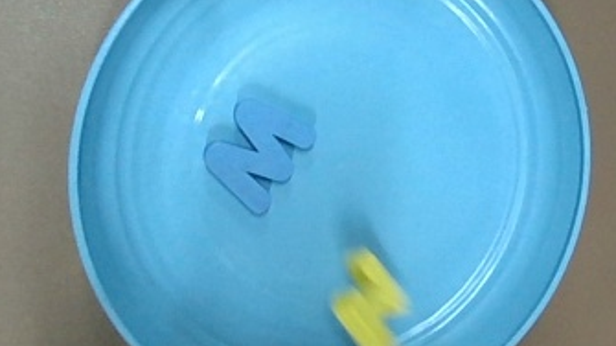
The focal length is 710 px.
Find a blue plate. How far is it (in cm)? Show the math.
Pixel: (473, 94)
Opposite edges: (68, 166), (589, 166)
Apparent span = 589 - 68 = 521 px
Real span: about 19.6 cm
Depth = focal length * real span / apparent span = 710 * 19.6 / 521 = 26.7 cm
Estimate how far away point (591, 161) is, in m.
0.317
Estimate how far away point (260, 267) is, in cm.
27.8
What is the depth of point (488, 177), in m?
0.299
